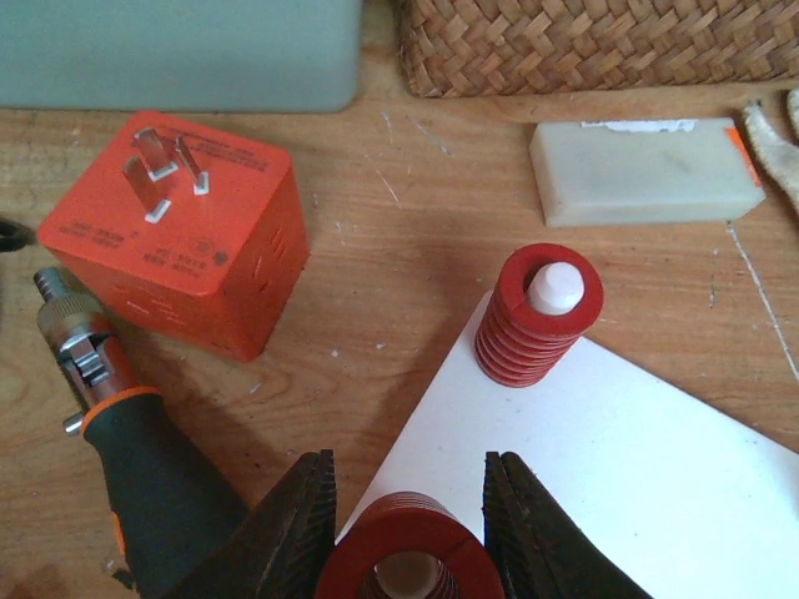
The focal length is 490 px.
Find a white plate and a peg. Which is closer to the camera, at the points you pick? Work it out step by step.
White plate: at (648, 461), depth ≈ 17.0 cm
Peg: at (552, 286), depth ≈ 13.0 cm
Compare the depths: 13.0 < 17.0
Answer: peg
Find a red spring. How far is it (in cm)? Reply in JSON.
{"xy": [406, 544], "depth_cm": 7.6}
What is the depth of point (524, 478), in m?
0.08
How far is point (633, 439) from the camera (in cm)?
17.2
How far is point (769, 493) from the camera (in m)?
0.17
